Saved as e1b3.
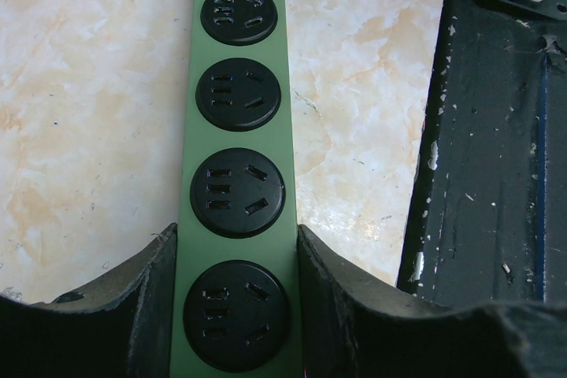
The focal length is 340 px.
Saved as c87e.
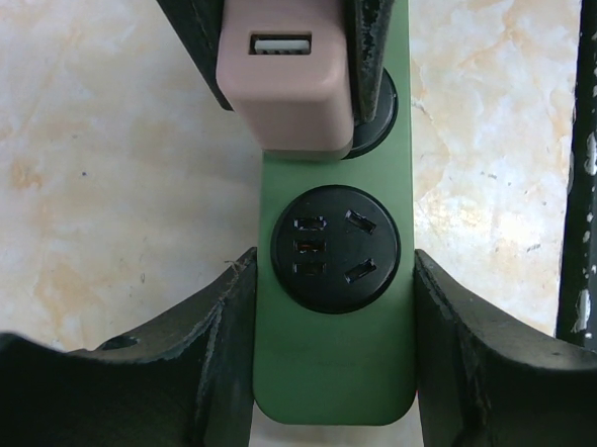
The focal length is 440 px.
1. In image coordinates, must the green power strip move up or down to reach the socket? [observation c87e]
up
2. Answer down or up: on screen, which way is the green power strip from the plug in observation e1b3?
down
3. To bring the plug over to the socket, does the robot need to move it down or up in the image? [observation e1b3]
down
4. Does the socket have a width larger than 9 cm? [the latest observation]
no
